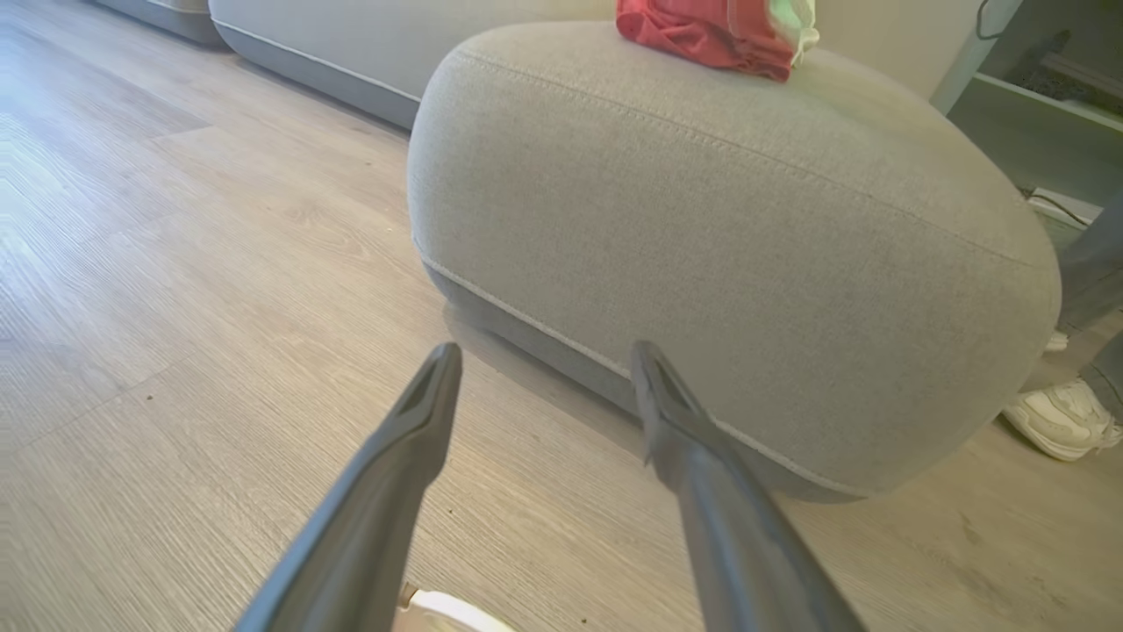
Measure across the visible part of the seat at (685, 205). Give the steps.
True size ≈ 53.2 cm
Edge pixels: (433, 73), (1022, 383)
Apparent size = sqrt((1022 - 433)^2 + (383 - 73)^2) = 666 px
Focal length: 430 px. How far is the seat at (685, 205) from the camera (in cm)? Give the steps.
Distance = focal length * true size / apparent size = 430 * 53.2 / 666 = 34.3 cm
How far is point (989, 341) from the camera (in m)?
0.271
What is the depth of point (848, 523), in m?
0.479
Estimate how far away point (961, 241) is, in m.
0.263
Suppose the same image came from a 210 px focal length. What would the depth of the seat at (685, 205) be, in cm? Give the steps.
Distance = focal length * true size / apparent size = 210 * 53.2 / 666 = 16.8 cm
